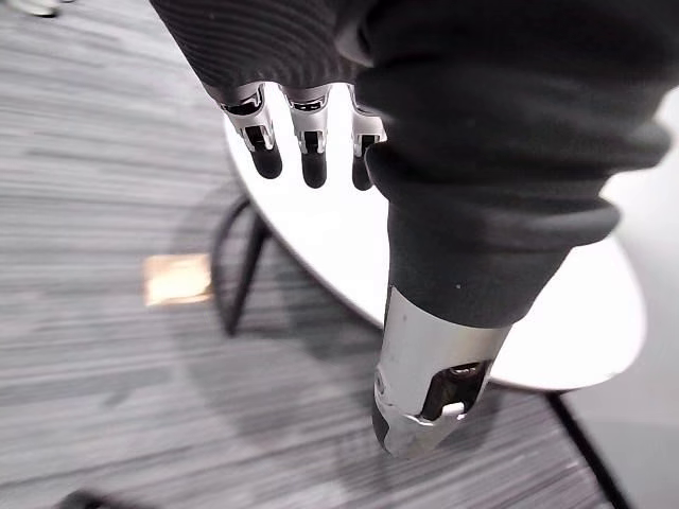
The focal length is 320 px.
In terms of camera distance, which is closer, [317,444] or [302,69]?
[302,69]

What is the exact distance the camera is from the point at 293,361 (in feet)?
2.100

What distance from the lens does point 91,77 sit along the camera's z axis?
84.0 centimetres

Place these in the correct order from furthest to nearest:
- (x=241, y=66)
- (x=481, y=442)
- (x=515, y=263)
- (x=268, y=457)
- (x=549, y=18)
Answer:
(x=481, y=442), (x=268, y=457), (x=241, y=66), (x=515, y=263), (x=549, y=18)

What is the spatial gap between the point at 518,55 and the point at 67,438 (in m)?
0.653

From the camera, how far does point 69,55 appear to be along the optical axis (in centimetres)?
85.5

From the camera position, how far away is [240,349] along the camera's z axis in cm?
61.8

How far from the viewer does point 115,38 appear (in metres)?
0.961

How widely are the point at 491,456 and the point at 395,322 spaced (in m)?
0.756

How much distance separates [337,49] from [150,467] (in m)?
0.600

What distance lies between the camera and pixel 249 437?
0.537 meters

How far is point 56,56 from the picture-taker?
0.833 m

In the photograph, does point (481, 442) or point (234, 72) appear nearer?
point (234, 72)

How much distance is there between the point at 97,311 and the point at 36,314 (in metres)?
0.081

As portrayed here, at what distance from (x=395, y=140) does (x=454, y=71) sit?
0.017 metres

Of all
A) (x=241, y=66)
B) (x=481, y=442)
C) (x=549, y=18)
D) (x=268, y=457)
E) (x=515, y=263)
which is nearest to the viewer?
(x=549, y=18)

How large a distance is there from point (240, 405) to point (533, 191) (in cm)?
60.9

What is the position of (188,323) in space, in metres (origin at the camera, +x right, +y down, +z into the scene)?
(-0.306, 0.114, 0.613)

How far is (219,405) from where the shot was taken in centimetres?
55.1

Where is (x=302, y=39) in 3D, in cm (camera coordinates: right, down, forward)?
(-1.1, -5.2, 7.5)

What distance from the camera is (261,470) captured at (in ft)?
1.676

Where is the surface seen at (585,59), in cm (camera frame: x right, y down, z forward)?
(3.4, -2.9, 4.6)

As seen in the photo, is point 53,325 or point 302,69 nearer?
point 302,69
